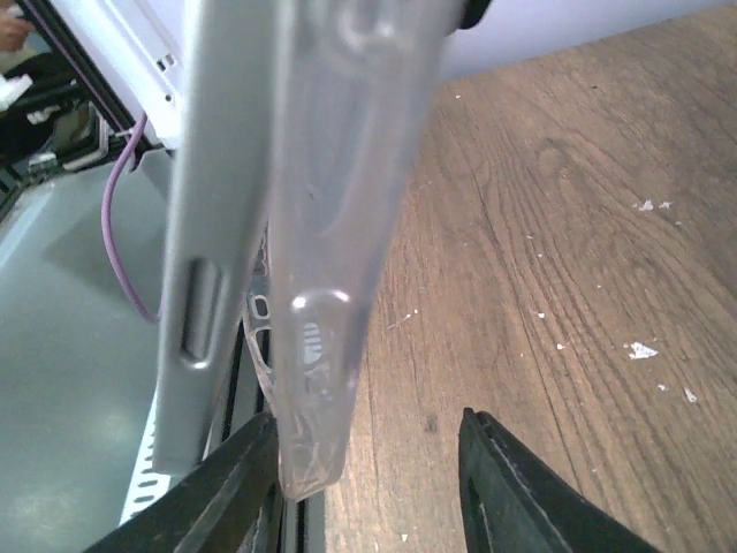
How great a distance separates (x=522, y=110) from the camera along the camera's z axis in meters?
0.585

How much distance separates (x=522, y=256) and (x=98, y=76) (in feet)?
2.227

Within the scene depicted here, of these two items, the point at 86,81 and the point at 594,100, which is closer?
the point at 594,100

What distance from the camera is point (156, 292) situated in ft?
1.764

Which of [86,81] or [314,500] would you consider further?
[86,81]

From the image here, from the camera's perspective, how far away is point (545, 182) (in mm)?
487

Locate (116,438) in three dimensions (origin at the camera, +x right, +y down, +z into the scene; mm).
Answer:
(-232, 151, 415)

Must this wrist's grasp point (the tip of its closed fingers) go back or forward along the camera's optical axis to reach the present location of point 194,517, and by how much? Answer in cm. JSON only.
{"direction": "back", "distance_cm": 4.1}

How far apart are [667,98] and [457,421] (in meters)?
0.466

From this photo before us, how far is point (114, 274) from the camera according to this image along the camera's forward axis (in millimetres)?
582

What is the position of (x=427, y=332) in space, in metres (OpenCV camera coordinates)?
(0.055, 0.050, 0.403)

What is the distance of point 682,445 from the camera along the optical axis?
294 mm

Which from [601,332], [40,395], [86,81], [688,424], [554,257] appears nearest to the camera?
[688,424]

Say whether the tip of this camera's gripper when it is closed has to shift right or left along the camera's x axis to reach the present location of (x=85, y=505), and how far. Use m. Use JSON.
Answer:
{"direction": "left", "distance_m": 0.241}

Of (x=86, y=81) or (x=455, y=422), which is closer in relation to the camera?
(x=455, y=422)

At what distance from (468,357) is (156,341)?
33.3 cm

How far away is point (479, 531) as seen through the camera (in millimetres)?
82

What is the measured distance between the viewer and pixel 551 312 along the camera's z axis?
15.06 inches

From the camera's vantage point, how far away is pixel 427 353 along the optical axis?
0.389 meters

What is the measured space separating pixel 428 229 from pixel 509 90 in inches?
11.10

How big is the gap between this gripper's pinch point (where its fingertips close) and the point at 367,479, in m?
0.265

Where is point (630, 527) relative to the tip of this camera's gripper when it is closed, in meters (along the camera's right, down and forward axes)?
(0.161, 0.119, 0.178)

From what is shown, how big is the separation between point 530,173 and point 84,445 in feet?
1.750

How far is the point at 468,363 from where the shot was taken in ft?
1.221

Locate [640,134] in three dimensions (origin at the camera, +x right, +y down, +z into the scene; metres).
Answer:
(0.307, -0.159, 0.497)

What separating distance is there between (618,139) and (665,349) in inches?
10.65

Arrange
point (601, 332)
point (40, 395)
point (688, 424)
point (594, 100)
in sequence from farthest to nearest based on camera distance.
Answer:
1. point (594, 100)
2. point (40, 395)
3. point (601, 332)
4. point (688, 424)
